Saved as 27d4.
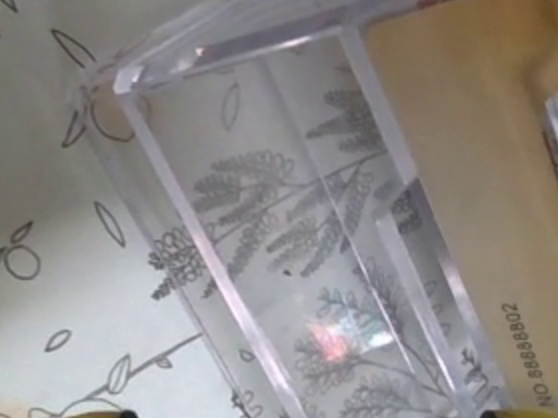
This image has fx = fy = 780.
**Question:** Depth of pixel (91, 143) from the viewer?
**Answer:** 12.1 cm

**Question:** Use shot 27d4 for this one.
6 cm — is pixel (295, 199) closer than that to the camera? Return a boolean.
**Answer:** false

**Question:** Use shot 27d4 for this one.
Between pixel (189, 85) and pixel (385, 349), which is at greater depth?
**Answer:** pixel (385, 349)

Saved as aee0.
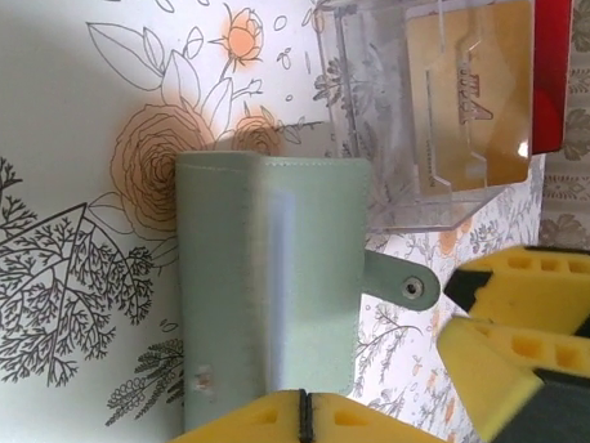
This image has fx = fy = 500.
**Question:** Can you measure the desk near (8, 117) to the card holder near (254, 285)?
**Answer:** 7.5 cm

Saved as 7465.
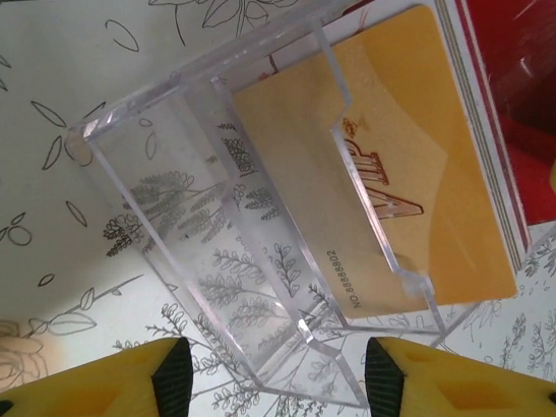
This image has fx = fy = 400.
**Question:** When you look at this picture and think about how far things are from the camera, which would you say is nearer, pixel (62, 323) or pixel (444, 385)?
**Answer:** pixel (444, 385)

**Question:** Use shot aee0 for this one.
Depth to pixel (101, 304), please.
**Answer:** 13.8 cm

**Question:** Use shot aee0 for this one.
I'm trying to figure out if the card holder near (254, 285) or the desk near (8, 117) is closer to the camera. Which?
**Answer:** the desk

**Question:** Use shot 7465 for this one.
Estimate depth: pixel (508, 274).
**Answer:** 11.0 cm

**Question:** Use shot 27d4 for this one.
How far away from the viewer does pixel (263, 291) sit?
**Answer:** 14.2 cm

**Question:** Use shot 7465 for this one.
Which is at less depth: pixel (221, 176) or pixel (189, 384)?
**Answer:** pixel (189, 384)

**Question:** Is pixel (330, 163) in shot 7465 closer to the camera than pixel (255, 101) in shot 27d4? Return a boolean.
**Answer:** true

